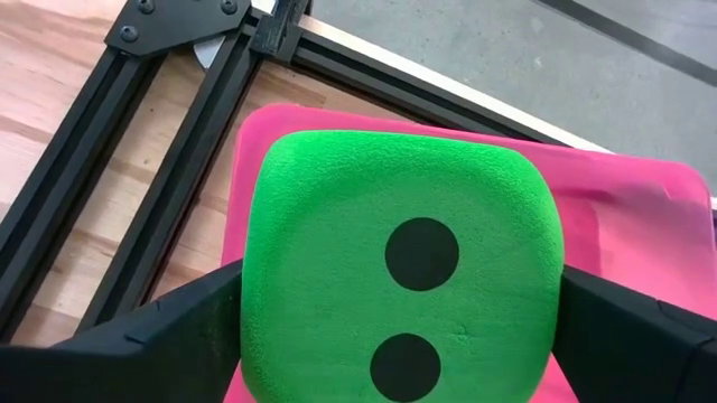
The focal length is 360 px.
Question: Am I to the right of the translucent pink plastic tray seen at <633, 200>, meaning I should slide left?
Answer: No.

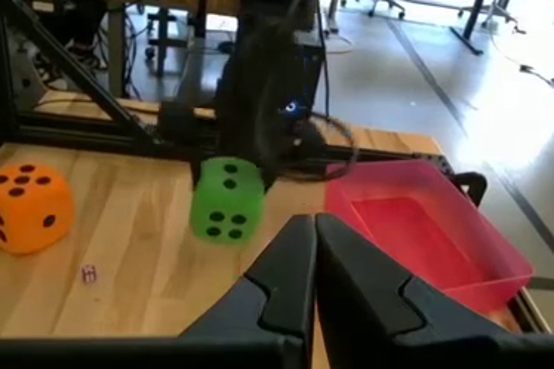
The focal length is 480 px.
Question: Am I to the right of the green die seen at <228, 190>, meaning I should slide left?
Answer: Yes.

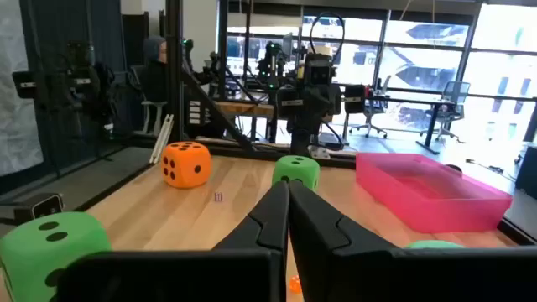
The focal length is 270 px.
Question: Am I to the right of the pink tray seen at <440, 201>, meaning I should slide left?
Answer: No.

